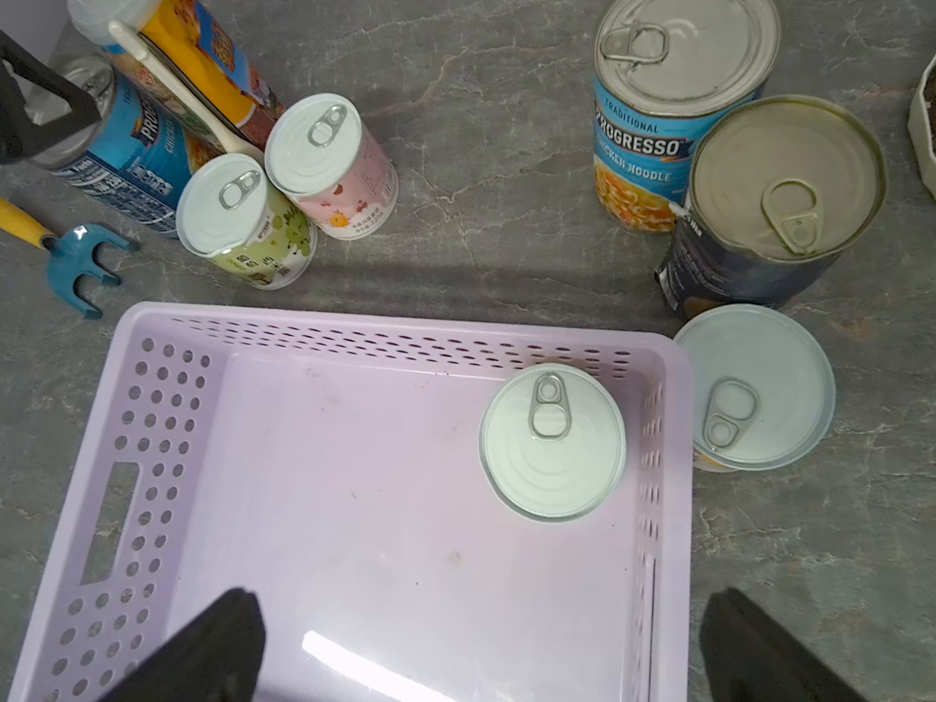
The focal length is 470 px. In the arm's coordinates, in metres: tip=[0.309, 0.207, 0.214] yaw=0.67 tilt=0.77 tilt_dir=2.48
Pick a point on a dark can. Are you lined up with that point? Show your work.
Dark can: pixel (132, 161)
Where the gripper would land if lowered straight down: (554, 541)
Gap right in the image ≈ -0.270 m
Gap up in the image ≈ 0.228 m
Image right, in the arm's axes = (cos(yaw), sin(yaw)) = (cos(0.67), sin(0.67)) = (0.784, 0.621)
Image up, in the arm's axes = (-sin(yaw), cos(yaw)) = (-0.621, 0.784)
Move = gap right × image right + gap up × image up = -0.270 × (0.784, 0.621) + 0.228 × (-0.621, 0.784) = (-0.353, 0.011) m
Target = tip + move = (0.309, 0.207) + (-0.353, 0.011) = (-0.044, 0.218) m
Length of the move = √((-0.353)² + 0.011²) = 0.353 m
Lined up (within 0.02 m)? 0.353 ≥ 0.02, so no
